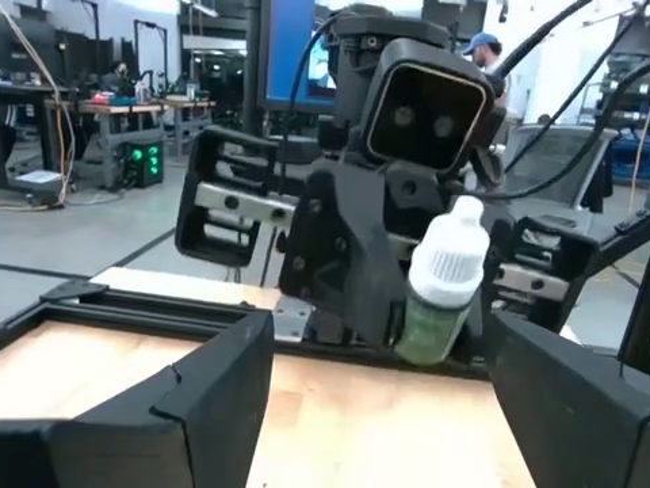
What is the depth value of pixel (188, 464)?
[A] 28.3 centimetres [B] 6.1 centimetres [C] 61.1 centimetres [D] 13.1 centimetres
[B] 6.1 centimetres
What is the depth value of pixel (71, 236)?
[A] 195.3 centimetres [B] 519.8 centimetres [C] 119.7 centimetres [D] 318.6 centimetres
[D] 318.6 centimetres
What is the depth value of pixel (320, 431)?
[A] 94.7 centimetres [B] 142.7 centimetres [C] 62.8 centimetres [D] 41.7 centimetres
[D] 41.7 centimetres
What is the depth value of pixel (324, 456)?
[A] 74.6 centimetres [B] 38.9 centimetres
[B] 38.9 centimetres
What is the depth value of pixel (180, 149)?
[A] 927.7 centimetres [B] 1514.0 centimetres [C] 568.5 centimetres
[C] 568.5 centimetres
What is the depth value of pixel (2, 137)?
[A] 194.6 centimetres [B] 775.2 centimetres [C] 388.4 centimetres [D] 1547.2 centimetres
[C] 388.4 centimetres
